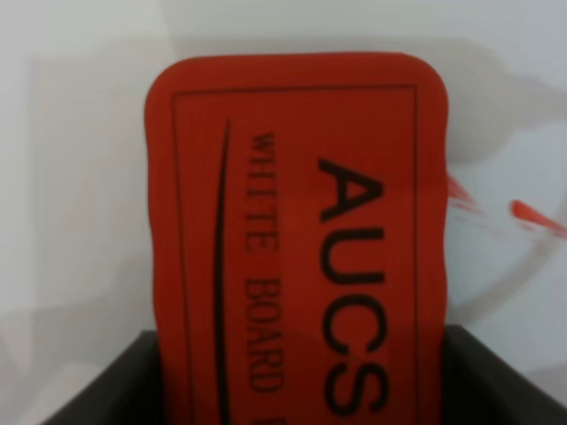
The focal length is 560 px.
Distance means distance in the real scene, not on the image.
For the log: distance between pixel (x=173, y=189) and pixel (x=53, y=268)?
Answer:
around 5.2 centimetres
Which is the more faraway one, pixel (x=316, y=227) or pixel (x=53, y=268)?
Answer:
pixel (x=53, y=268)
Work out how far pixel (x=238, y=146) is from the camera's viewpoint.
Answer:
around 9.4 centimetres
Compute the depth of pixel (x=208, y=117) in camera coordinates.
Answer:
around 9.3 centimetres
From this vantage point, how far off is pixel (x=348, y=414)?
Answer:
around 8.6 centimetres
